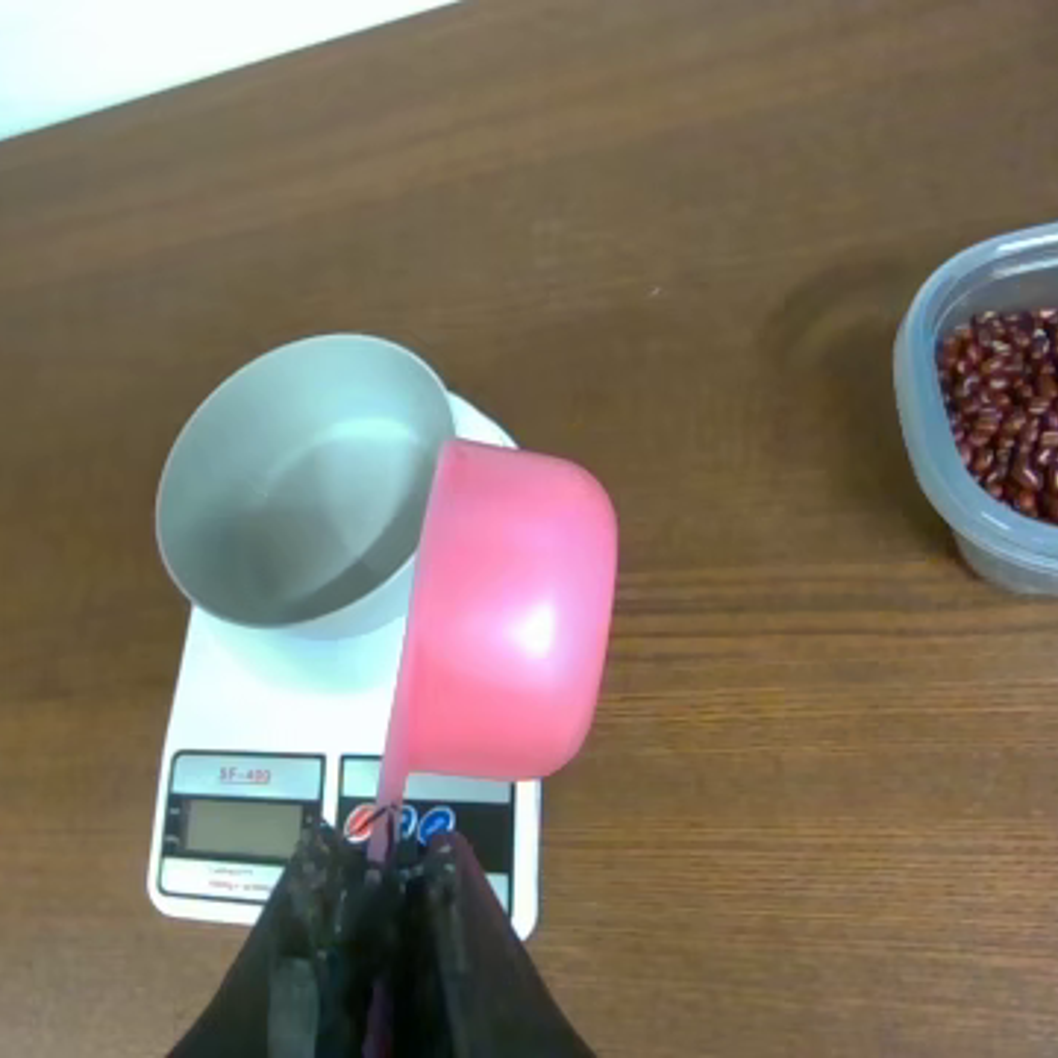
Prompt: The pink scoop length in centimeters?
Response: 3.9

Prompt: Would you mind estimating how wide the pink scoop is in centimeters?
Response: 2.3

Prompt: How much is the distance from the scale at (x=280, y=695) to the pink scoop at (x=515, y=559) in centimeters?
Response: 28.6

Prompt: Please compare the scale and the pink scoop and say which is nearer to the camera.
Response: pink scoop

